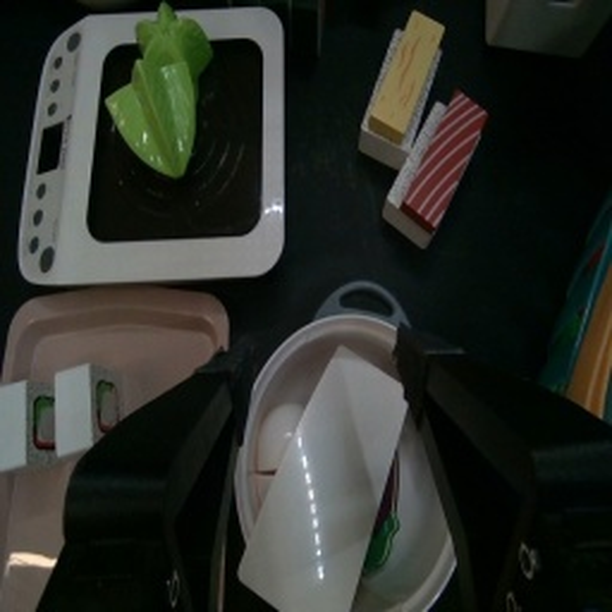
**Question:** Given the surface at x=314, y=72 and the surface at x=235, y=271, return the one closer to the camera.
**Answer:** The surface at x=235, y=271 is closer.

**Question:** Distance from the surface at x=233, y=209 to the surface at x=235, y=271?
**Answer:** Looks like 0.034 meters.

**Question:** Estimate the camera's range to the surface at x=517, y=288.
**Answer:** The camera is 0.254 meters from the surface at x=517, y=288.

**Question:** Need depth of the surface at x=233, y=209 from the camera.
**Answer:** Maybe 0.249 meters.

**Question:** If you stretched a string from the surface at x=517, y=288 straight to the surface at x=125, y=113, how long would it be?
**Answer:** Approximately 0.272 meters.

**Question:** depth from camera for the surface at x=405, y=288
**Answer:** It's roughly 0.257 meters from the lens.

